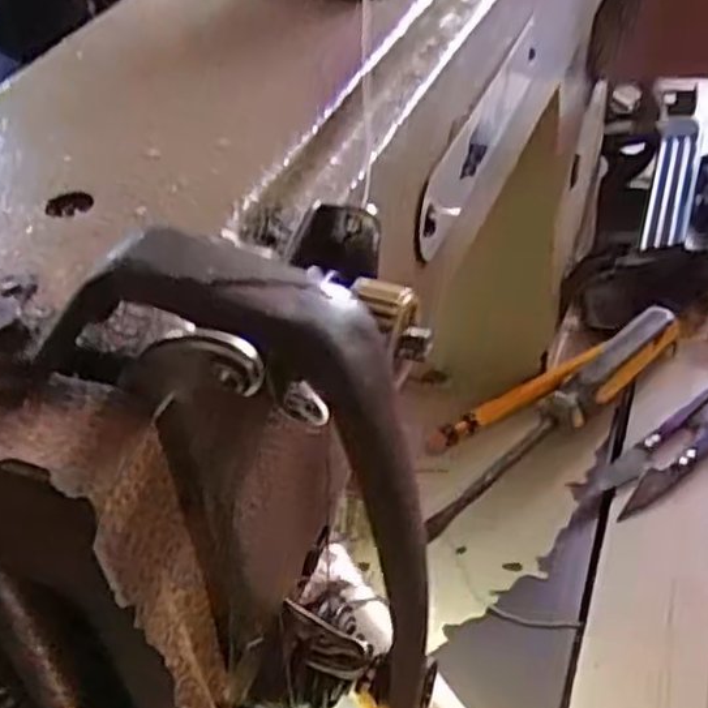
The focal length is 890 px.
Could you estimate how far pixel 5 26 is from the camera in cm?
119.1

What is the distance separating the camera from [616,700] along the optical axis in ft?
0.982

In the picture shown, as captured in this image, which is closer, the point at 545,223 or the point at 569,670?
the point at 569,670

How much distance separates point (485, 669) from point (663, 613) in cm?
7.0

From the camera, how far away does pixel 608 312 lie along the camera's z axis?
47.2cm

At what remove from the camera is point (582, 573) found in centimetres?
34.1

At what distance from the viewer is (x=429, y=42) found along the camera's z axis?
7.87 inches

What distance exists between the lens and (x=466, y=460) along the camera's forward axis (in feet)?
1.291

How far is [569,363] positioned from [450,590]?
133mm

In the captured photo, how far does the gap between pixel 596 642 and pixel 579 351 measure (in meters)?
0.163

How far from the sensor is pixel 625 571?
33.9 centimetres

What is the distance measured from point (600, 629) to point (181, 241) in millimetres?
275

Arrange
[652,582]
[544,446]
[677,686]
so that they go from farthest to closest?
[544,446] → [652,582] → [677,686]

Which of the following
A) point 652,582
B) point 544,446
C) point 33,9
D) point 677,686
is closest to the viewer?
point 677,686

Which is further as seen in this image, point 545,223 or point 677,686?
point 545,223

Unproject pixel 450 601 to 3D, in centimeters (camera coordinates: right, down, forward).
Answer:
(3.6, 9.4, 33.2)

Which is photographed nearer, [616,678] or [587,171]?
[616,678]

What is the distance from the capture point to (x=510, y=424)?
40.5cm

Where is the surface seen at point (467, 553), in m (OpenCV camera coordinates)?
(0.045, 0.079, 0.351)

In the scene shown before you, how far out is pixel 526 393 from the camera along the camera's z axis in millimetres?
405

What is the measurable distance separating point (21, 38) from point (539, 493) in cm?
108.0

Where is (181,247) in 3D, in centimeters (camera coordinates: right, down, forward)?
(-1.8, -1.1, 9.4)

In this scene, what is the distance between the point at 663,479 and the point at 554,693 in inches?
4.41
